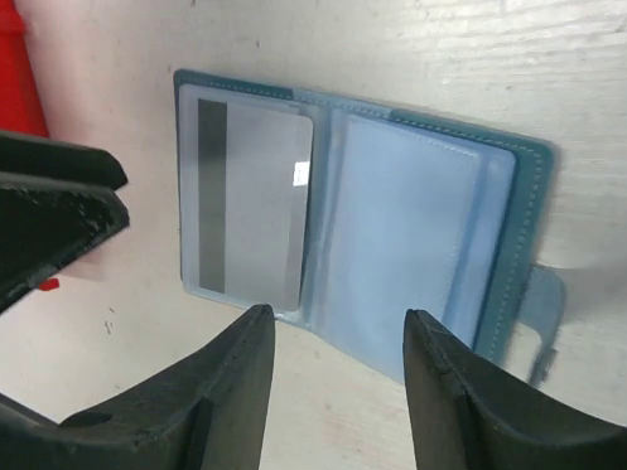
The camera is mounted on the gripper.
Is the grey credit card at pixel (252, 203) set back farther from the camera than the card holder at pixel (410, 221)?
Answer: Yes
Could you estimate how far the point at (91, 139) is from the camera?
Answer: About 30.7 centimeters
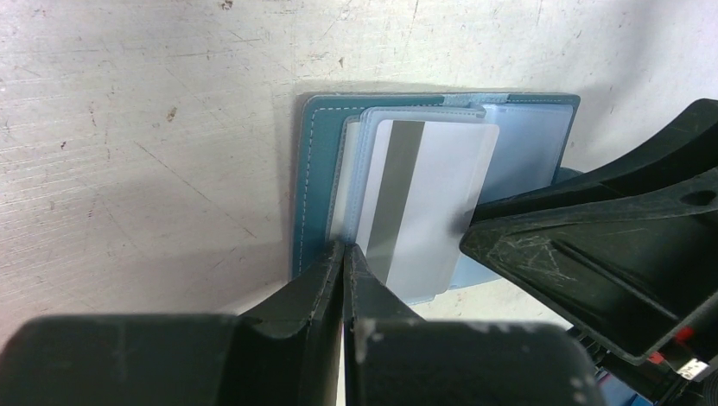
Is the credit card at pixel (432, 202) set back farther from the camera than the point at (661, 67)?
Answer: No
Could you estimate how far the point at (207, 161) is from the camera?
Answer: About 11.3 centimeters
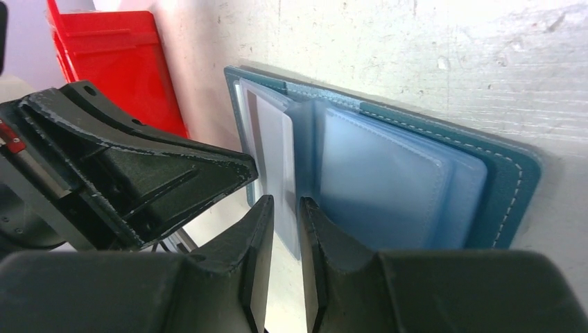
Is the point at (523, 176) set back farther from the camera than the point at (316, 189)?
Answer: No
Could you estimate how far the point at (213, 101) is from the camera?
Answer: About 23.1 centimeters
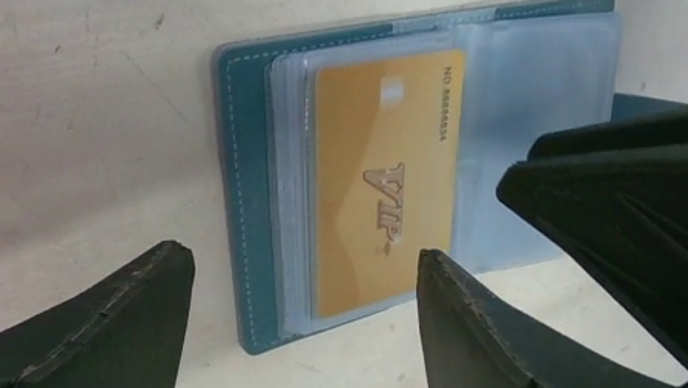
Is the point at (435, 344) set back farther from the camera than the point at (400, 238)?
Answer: No
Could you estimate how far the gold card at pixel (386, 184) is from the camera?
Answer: About 22.5 centimeters
